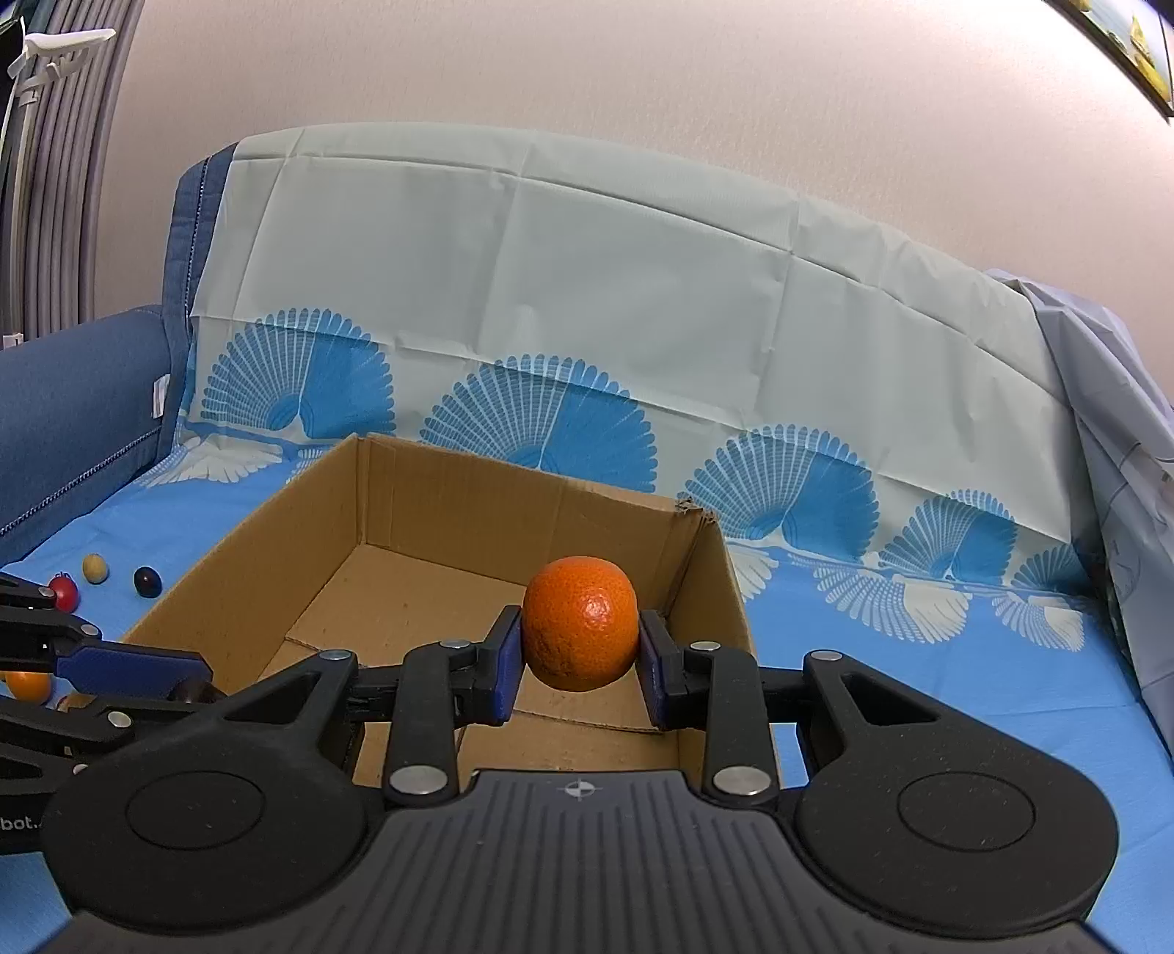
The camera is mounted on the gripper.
1. Which is closer to where the photo was taken from, the box or the small orange seen at (x=580, y=627)?
the small orange
2. From this photo, how wide is the small orange seen at (x=580, y=627)?
2.8 centimeters
3. Tell me how far it is between the small orange seen at (x=580, y=627) and the box seen at (x=393, y=548).
35.7 centimeters
